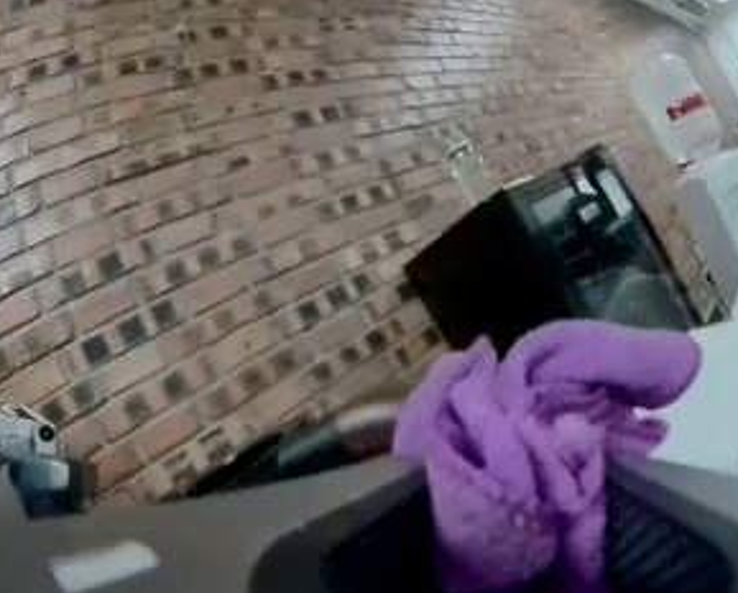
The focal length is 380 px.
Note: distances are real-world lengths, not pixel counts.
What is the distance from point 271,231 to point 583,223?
0.621 metres

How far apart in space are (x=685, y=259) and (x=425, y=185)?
144.1 cm

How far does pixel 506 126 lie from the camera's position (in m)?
1.188

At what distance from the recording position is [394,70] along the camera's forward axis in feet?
3.495

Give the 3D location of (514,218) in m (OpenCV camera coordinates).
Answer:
(0.211, -0.118, 0.542)

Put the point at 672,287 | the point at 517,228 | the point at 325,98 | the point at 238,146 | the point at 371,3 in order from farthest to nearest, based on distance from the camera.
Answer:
the point at 371,3, the point at 325,98, the point at 238,146, the point at 672,287, the point at 517,228

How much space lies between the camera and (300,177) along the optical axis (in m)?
0.891

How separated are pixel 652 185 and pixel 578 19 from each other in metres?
1.123

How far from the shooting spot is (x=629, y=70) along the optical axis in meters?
1.786

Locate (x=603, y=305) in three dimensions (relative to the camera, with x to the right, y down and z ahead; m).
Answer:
(0.377, 0.020, 0.551)

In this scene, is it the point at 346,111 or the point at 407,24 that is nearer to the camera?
the point at 346,111

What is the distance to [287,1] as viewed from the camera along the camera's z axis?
98.7 centimetres

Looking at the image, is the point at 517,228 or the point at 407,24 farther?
the point at 407,24

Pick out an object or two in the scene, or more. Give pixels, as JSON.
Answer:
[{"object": "cloth", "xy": [529, 448]}]

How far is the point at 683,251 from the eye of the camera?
1449 mm

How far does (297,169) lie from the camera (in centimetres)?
89.4

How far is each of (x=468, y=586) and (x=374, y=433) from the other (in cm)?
5.7

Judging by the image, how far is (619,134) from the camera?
1494mm
